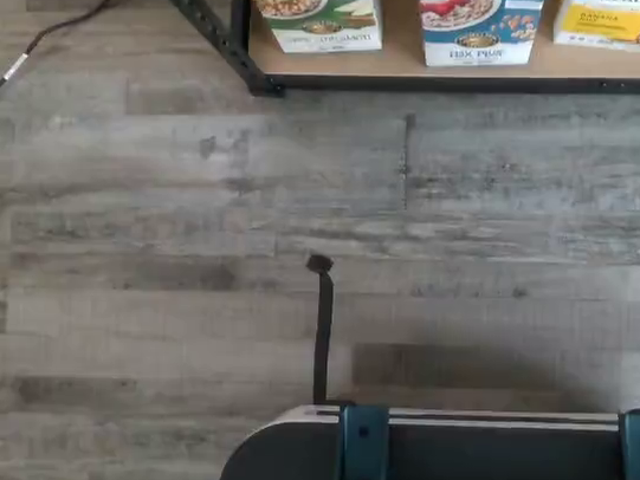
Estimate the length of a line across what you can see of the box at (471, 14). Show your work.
Actual span ~ 12.4 cm
Opposite edges: (421, 14), (540, 14)
Span in pixels = 540 - 421 = 119 px
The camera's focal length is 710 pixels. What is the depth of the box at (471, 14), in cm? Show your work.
Distance = focal length * actual span / span in pixels = 710 * 12.4 / 119 = 74.0 cm
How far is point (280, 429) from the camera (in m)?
0.65
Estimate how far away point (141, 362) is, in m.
1.00
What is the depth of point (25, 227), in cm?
103.1
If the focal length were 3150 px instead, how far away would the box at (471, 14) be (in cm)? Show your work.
Distance = focal length * actual span / span in pixels = 3150 * 12.4 / 119 = 328.2 cm
